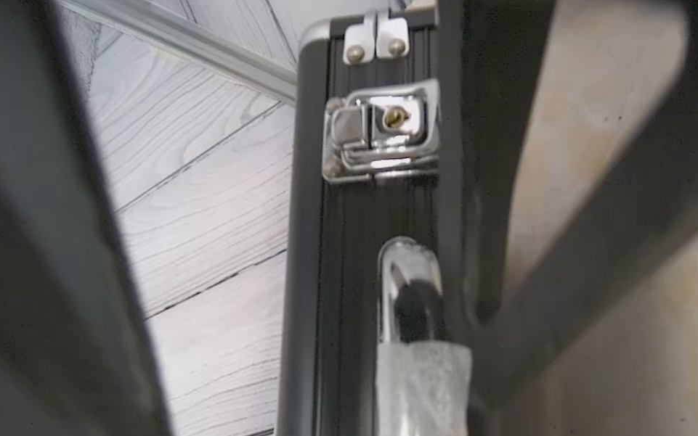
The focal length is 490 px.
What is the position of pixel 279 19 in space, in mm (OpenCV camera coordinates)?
(-75, -210, 619)

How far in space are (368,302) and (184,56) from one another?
0.592 m

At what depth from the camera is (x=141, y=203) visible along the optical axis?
608mm

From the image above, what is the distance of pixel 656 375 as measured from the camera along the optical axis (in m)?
0.206

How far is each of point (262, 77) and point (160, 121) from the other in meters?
0.143

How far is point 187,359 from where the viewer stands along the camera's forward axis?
57.2 cm

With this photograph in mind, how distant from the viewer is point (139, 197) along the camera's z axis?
23.99 inches

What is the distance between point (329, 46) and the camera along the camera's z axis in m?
0.180

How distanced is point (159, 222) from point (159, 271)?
5.6 cm

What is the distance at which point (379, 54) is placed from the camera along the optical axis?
0.167 metres

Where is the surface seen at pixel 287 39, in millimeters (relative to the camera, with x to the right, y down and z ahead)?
(-68, -197, 642)

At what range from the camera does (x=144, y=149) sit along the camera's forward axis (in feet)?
2.060

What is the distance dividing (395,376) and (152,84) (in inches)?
25.31

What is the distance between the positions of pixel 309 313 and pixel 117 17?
57.5 centimetres

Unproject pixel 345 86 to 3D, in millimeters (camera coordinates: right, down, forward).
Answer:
(0, -39, 171)

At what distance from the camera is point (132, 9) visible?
2.006 feet

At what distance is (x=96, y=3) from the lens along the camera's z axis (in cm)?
59.9
